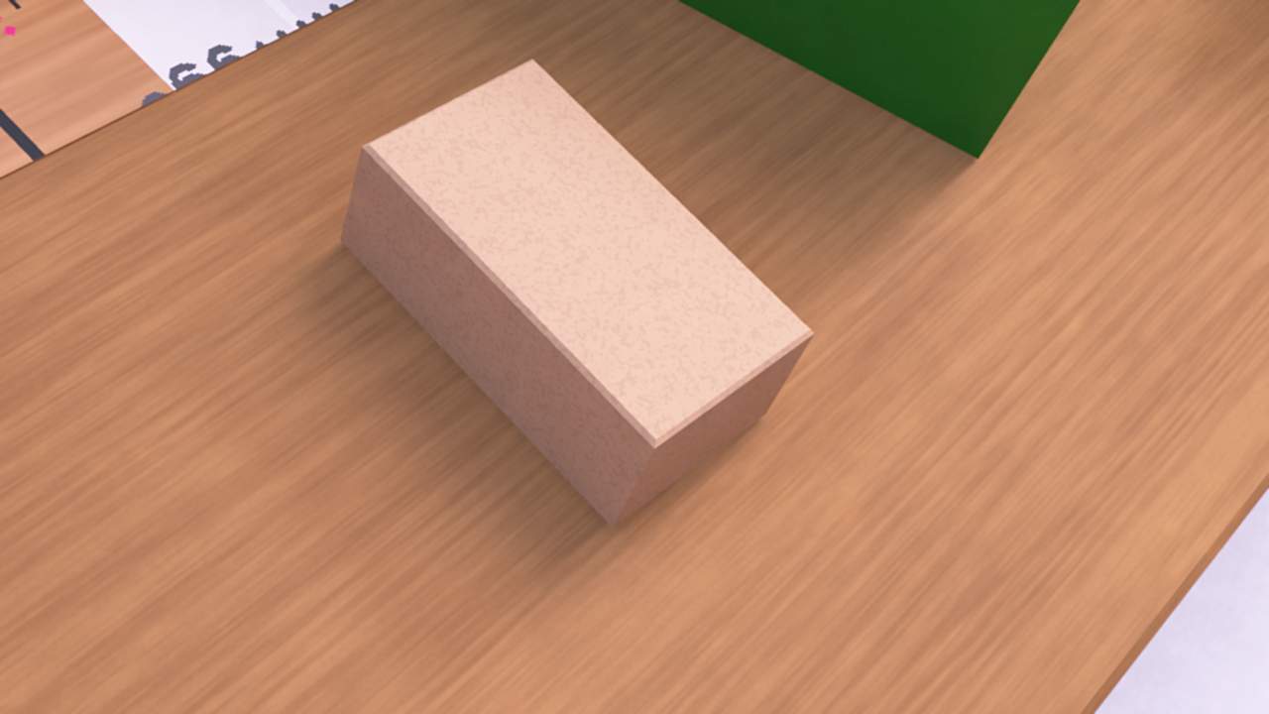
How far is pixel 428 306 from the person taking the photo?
300mm

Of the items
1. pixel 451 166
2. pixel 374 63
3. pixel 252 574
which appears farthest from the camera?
pixel 374 63

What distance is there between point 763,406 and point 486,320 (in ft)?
0.17

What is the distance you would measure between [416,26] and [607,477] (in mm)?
107

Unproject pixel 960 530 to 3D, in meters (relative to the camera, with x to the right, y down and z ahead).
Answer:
(0.056, 0.030, 0.312)

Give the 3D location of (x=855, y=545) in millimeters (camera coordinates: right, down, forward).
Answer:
(37, 32, 304)

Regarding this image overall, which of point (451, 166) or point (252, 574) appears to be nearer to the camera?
point (252, 574)

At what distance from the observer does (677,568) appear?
0.958ft

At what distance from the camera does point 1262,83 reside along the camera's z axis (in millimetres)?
405

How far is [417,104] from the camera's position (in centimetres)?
33.3

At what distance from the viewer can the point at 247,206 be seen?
310 mm

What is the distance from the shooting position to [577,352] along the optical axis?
10.95 inches

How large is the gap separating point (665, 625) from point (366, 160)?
0.09m

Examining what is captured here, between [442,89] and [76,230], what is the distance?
7.4 centimetres

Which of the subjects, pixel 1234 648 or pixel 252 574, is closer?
pixel 252 574

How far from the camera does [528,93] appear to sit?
1.005ft

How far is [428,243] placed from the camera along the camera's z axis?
0.29m

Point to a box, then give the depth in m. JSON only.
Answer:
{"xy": [570, 287], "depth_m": 0.285}
